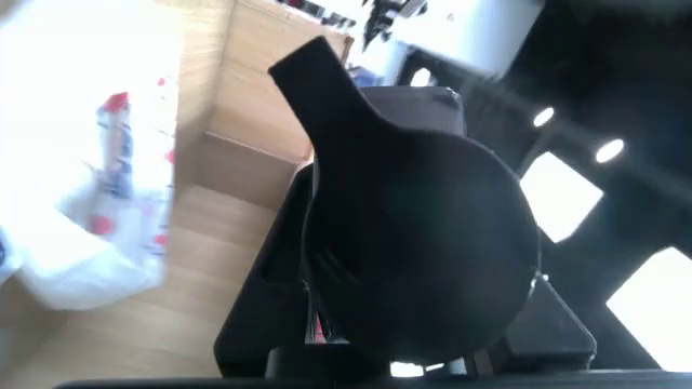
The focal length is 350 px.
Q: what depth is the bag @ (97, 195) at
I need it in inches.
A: 17.3 inches.
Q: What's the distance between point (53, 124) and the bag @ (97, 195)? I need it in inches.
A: Roughly 5.4 inches in a straight line.
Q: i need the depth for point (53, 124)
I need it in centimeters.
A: It's 32.4 centimeters away.
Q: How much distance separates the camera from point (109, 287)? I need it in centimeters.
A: 38.6 centimeters, roughly.
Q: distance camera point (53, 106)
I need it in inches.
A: Looks like 12.5 inches.
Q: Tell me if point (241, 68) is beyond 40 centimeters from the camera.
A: yes
